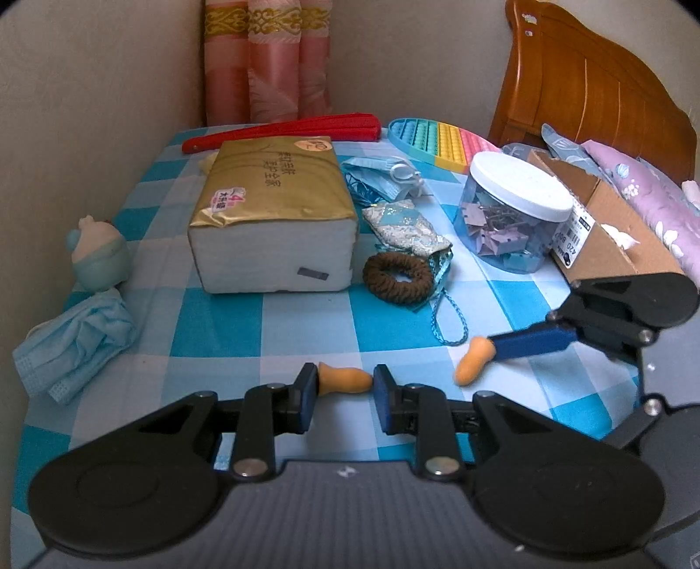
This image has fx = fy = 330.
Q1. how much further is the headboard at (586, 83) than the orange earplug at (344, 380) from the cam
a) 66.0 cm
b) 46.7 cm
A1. a

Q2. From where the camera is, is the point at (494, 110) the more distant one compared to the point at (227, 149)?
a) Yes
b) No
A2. a

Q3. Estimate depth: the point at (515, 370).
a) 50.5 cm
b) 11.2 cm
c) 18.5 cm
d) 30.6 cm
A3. c

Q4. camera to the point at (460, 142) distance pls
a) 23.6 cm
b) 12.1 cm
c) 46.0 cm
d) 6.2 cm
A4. c

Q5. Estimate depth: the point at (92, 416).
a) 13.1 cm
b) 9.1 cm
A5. a

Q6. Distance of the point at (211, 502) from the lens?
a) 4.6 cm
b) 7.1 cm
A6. a

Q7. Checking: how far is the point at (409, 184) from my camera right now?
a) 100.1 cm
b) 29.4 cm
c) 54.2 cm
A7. b

